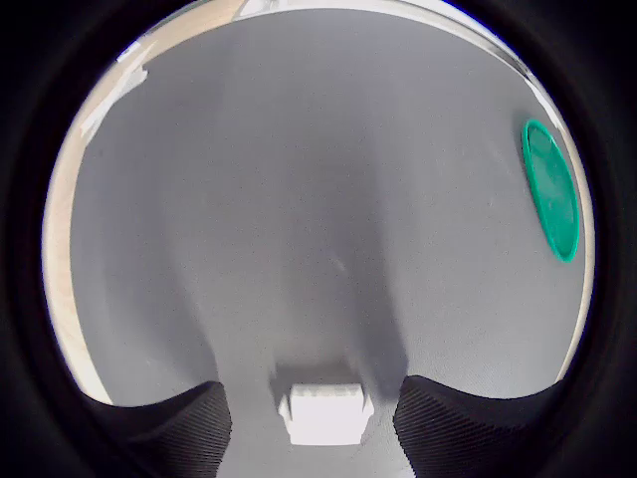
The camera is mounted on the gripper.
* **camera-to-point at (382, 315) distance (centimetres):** 8
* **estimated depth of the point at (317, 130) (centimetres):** 8
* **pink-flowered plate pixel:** Not in frame
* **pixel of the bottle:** Not in this picture
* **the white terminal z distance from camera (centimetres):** 7
